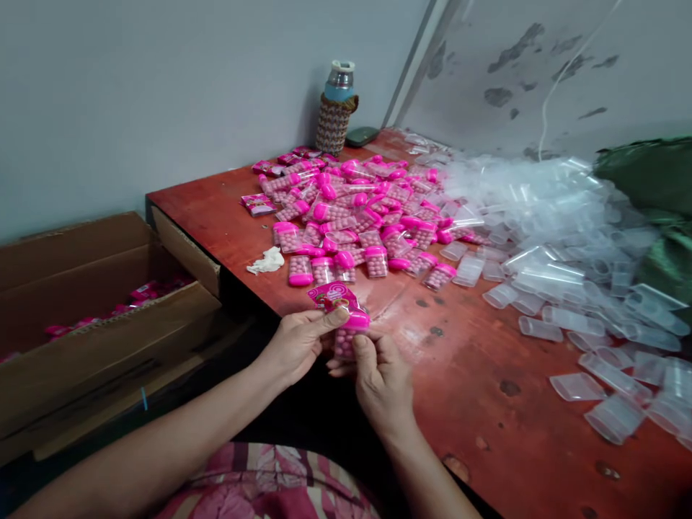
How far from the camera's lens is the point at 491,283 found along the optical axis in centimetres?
44.9

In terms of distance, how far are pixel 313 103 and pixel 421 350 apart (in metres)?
0.746

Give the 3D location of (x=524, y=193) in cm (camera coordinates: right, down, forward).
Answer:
(35.3, -17.5, 49.3)

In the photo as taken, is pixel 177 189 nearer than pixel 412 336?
No

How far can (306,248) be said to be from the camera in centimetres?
39.3

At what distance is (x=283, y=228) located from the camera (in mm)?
403

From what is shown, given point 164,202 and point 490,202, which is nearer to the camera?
point 164,202

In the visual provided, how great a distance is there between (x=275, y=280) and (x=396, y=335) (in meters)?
0.217

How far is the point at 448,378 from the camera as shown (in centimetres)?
32.2

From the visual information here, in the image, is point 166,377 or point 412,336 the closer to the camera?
point 412,336

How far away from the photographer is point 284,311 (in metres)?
0.331

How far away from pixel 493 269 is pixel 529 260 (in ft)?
0.258

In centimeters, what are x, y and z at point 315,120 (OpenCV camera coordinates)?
(-8.1, -48.8, 58.1)

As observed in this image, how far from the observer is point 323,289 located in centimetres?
27.8

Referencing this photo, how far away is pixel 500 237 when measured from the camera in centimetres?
49.3

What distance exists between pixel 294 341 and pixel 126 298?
64.2 cm

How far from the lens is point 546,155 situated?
2.307 ft

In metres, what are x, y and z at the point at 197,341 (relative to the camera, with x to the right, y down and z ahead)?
(-0.376, 0.278, 0.530)

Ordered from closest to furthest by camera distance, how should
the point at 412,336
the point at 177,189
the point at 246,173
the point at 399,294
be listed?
the point at 412,336
the point at 399,294
the point at 177,189
the point at 246,173

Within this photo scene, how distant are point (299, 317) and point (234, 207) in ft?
1.143

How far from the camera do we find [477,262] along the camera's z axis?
0.466 meters

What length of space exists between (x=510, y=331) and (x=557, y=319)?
0.076 m

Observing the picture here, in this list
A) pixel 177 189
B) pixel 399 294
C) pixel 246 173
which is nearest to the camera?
pixel 399 294
